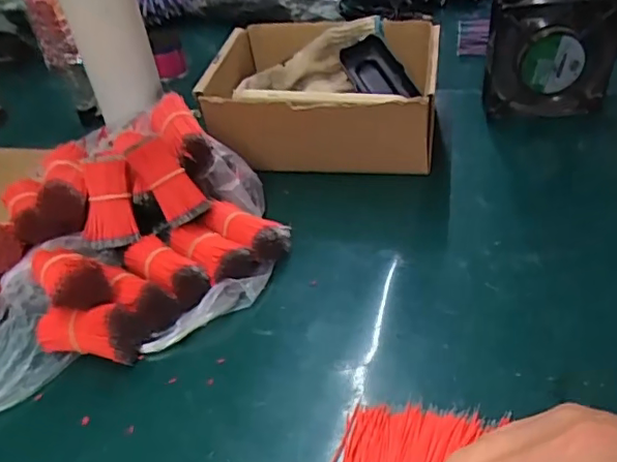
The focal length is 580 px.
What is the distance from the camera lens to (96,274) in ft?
1.337

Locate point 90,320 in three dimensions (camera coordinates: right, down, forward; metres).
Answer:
(-0.149, 0.062, 0.404)

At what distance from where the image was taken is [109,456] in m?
0.355

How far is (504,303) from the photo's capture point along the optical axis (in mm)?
414

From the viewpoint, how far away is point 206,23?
0.935m

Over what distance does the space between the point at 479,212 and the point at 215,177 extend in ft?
0.754

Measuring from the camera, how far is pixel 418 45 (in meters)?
0.646

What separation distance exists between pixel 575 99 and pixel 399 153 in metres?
0.209

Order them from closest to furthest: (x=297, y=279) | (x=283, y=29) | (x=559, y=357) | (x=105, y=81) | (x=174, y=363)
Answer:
(x=559, y=357), (x=174, y=363), (x=297, y=279), (x=105, y=81), (x=283, y=29)

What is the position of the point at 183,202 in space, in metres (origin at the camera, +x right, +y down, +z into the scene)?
(-0.096, -0.021, 0.459)

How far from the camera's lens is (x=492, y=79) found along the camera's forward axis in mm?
600

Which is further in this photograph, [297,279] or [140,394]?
[297,279]

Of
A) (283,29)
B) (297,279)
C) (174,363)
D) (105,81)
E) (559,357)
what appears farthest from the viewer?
(283,29)

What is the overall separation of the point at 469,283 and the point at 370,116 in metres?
0.173

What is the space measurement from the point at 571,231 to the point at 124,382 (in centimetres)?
36.2

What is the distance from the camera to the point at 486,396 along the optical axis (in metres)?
0.356

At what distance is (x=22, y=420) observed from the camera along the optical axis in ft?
1.253

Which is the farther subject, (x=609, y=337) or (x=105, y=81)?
(x=105, y=81)

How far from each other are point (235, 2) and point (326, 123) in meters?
0.485

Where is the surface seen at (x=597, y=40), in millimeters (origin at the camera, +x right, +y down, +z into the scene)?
(276, -181, 558)

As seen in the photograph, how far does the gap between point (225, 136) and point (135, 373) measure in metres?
0.251

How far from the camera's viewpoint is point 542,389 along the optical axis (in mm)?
355
